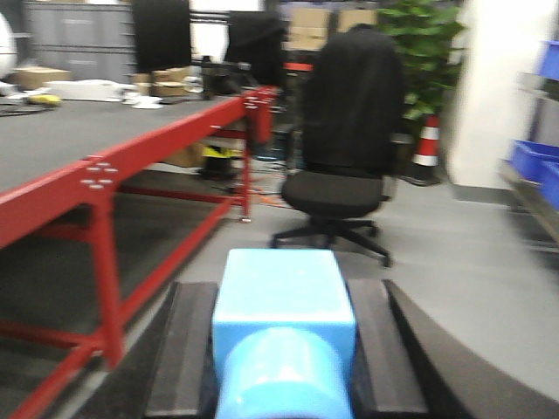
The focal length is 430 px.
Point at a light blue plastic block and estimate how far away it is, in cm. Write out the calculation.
Location: (272, 287)
Edges: (213, 316), (353, 313)
Size in pixels = √((353 − 213)² + (316 − 313)²) = 140 px
True size ≈ 2.9 cm
Distance from the camera = focal length × true size ÷ size in pixels = 430 × 2.9 ÷ 140 = 8.9 cm
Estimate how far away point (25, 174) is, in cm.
102.5
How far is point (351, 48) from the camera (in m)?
2.121
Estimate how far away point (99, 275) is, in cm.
123.5
